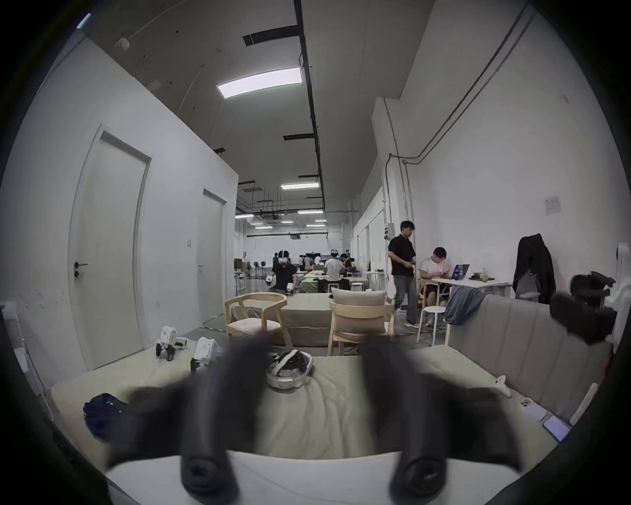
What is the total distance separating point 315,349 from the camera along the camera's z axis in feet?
6.572

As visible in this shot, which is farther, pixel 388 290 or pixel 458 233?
pixel 388 290

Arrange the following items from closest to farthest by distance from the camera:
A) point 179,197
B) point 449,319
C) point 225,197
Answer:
point 449,319 < point 179,197 < point 225,197

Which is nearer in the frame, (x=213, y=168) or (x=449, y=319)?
(x=449, y=319)

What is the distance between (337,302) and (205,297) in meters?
2.524

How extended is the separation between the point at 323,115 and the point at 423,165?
3260 mm

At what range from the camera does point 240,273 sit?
6308 mm

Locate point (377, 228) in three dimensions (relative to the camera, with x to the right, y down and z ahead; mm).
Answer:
(1837, -738, 5335)

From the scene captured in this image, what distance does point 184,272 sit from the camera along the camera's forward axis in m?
2.288

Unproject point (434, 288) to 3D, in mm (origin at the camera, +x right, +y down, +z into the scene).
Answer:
(1835, 550, 2480)

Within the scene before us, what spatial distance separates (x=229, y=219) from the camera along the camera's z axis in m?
3.657

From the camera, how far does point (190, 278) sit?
241.1 cm

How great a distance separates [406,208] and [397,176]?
29.87 inches

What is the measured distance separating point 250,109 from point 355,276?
6312 millimetres

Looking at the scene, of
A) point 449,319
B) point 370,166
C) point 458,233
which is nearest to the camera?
point 449,319

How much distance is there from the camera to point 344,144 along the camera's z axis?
237.35 inches

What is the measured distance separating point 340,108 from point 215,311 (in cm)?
595.1

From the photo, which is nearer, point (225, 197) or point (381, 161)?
point (225, 197)

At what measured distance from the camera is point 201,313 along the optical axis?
8.670ft

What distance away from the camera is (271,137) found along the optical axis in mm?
5465

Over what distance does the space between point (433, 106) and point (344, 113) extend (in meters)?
2.832

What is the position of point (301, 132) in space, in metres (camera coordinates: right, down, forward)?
(-0.454, -3.972, 5.359)

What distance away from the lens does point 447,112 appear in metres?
2.019
